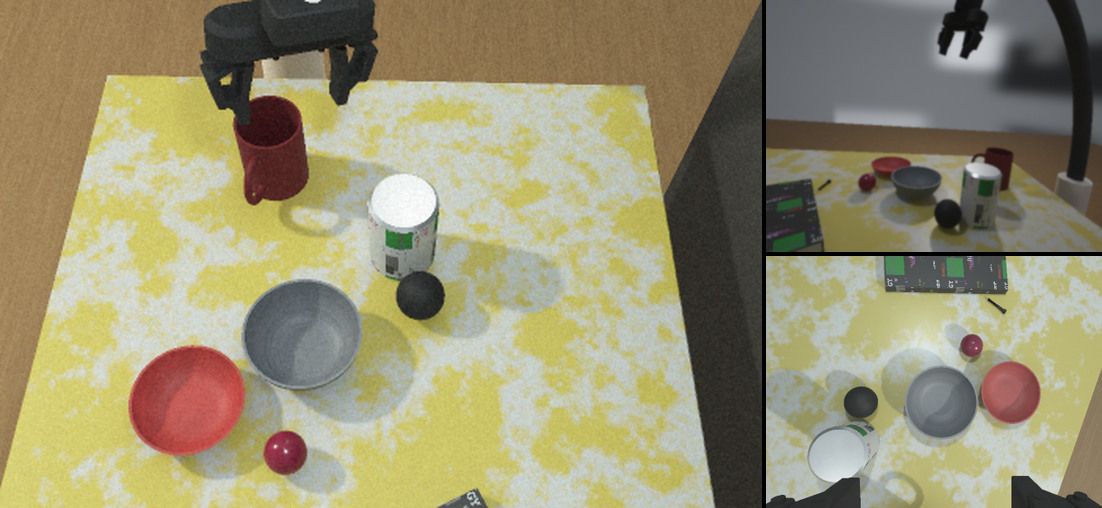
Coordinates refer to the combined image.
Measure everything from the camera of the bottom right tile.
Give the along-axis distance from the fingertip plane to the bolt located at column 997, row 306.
375 millimeters.
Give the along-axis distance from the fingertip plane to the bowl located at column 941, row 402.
330 millimeters.
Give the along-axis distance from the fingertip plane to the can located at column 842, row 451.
194 millimeters.
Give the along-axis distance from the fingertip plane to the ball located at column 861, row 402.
261 millimeters.
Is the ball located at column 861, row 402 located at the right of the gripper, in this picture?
No.
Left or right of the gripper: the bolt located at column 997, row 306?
Right.
